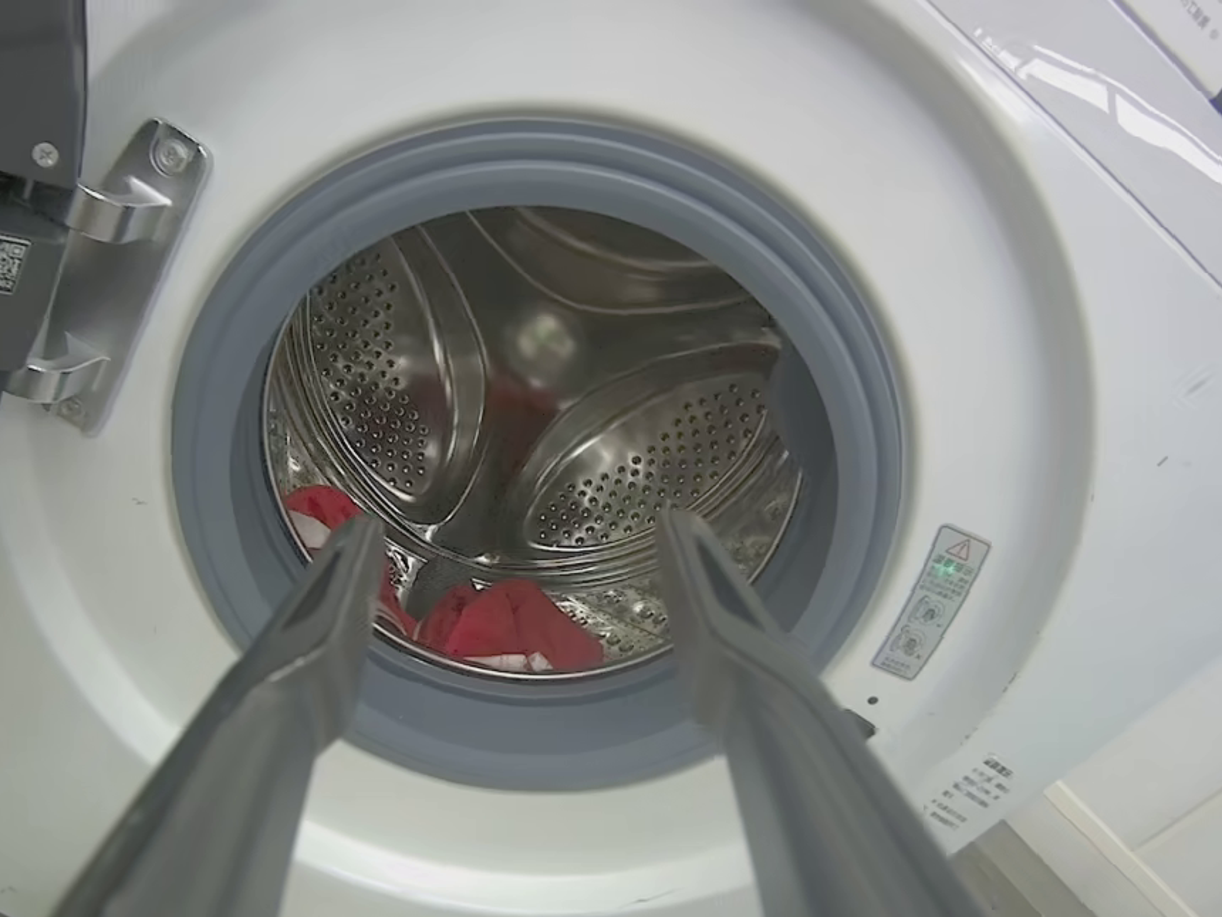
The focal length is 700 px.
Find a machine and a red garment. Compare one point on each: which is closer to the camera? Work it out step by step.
Machine: at (192, 258), depth: about 29.3 cm
Red garment: at (489, 623), depth: about 58.0 cm
Comparison: 29.3 < 58.0
Closer: machine
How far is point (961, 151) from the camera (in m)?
0.25
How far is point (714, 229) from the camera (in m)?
0.27
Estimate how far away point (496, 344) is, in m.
0.69
